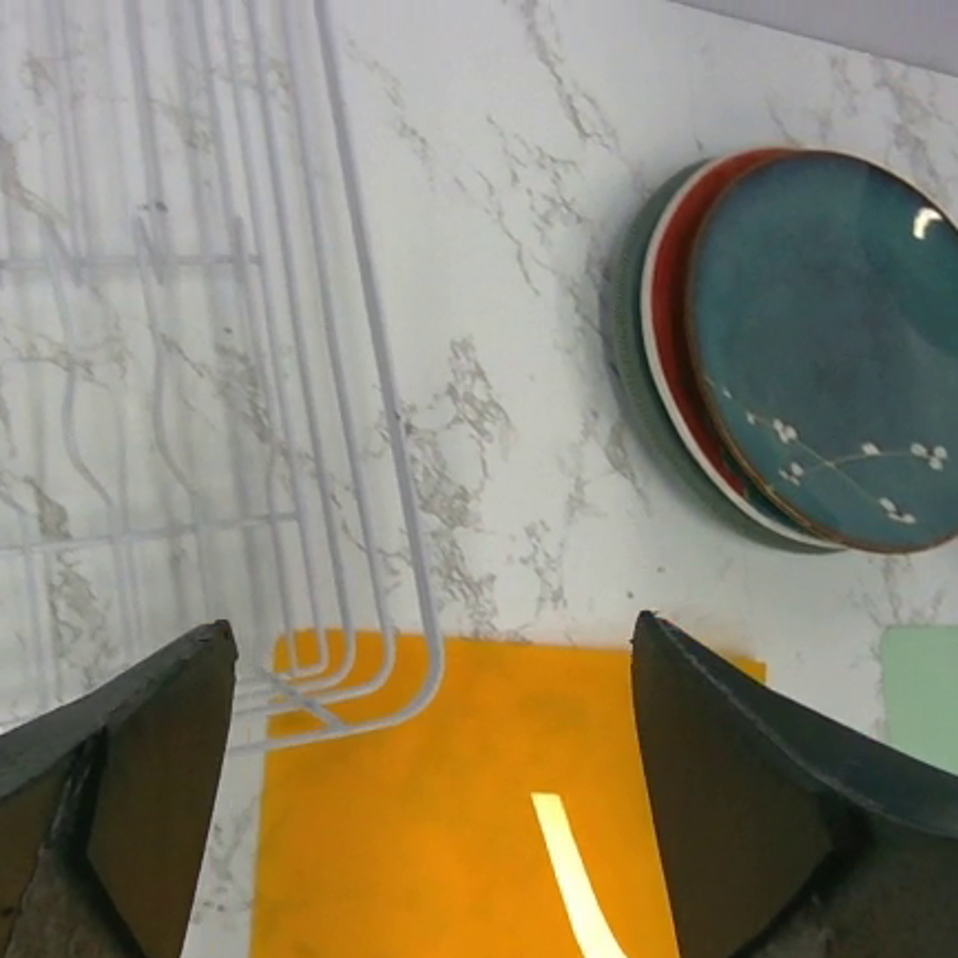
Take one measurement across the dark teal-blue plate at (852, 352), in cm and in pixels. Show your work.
Real size ≈ 21.2 cm
Opposite edges: (759, 167), (945, 539)
Size in pixels = √((945 - 759)² + (539 - 167)²) = 416 px
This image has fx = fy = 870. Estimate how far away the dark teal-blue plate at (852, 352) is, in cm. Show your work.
Depth = focal length · real size / size in pixels = 870 · 21.2 / 416 = 44.3 cm
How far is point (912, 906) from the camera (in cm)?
6.1
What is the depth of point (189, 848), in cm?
12.4
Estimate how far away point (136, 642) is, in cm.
34.4
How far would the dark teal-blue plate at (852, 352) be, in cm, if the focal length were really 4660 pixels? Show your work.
Depth = focal length · real size / size in pixels = 4660 · 21.2 / 416 = 237.5 cm
